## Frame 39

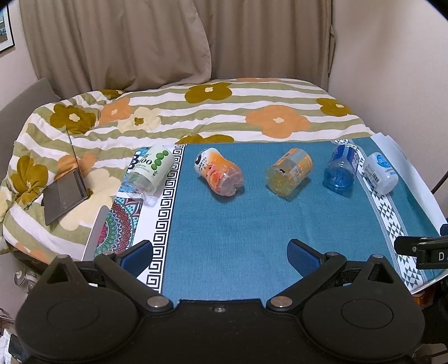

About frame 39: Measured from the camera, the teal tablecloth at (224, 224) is 13.7 inches away.
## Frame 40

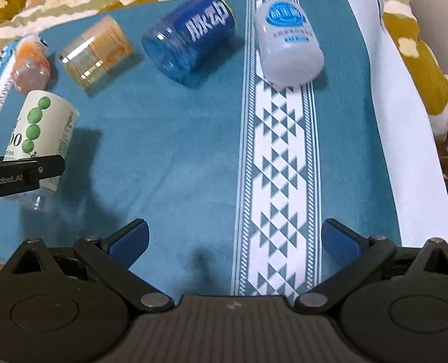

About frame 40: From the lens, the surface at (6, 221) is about 10.1 inches away.
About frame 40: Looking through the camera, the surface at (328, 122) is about 9.4 inches away.
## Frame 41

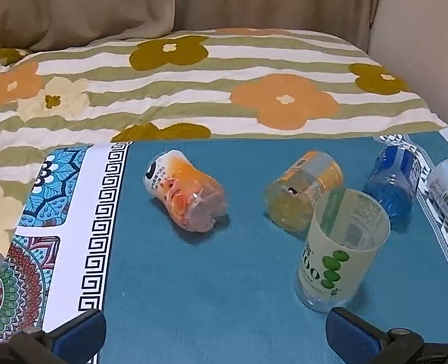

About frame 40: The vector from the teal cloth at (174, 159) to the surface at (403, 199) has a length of 7.7 inches.
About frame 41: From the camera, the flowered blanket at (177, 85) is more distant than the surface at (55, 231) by 23.6 inches.
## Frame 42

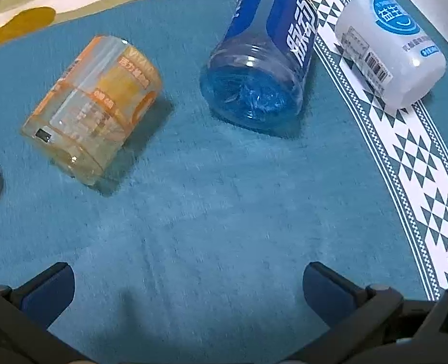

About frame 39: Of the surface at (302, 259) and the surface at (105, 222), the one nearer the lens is the surface at (302, 259).
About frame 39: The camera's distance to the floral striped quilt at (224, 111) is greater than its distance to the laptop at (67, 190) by 10.5 inches.
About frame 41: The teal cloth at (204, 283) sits 12.9 inches from the camera.
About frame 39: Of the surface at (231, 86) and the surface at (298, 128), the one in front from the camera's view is the surface at (298, 128).
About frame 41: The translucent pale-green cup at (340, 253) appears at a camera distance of 9.4 inches.
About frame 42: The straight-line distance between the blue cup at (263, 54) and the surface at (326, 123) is 3.3 inches.
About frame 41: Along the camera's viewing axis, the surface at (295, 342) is 11.2 inches out.
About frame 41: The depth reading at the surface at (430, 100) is 42.9 inches.
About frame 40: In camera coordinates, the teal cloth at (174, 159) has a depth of 9.8 inches.
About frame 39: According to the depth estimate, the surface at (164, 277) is 11.4 inches from the camera.
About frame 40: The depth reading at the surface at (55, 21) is 26.6 inches.
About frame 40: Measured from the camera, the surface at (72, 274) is 3.3 inches away.
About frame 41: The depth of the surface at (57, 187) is 16.6 inches.
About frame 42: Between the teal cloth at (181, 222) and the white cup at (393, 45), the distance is 7.3 inches.
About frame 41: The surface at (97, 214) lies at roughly 15.3 inches from the camera.
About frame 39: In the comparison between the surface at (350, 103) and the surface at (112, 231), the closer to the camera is the surface at (112, 231).
